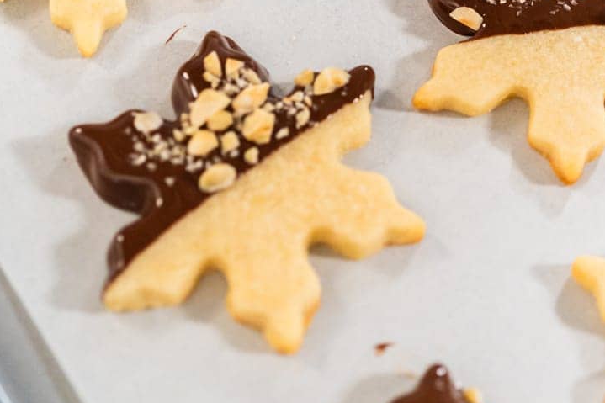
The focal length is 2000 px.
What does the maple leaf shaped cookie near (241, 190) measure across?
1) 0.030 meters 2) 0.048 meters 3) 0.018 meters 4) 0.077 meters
4
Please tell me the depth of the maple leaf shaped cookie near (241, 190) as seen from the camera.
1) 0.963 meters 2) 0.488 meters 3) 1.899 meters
2
